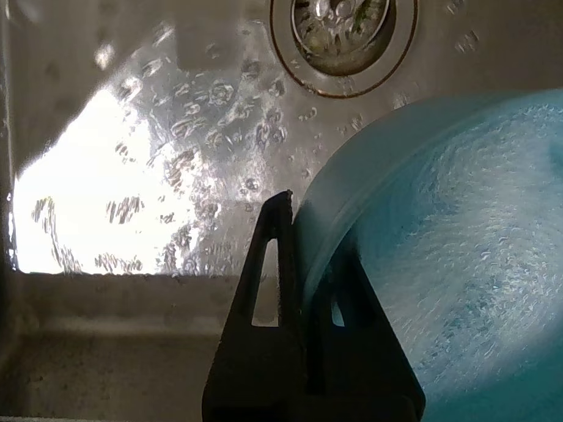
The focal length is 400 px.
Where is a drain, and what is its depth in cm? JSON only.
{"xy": [342, 38], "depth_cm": 29.8}
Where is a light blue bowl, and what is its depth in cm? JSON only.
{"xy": [478, 193], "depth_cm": 13.9}
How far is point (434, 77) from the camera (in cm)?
31.2
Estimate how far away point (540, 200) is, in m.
0.139
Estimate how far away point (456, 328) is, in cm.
15.9
